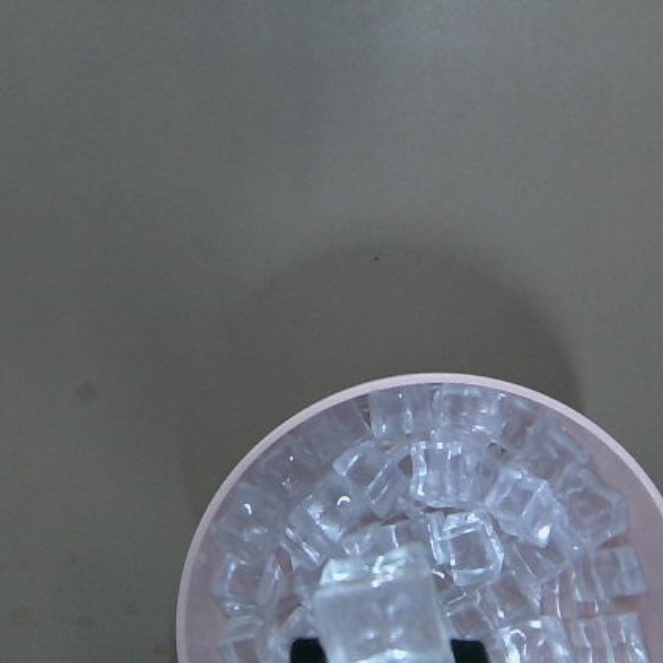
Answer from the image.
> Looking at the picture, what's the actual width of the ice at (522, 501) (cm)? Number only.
2.7
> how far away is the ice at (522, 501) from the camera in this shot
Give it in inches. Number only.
11.7
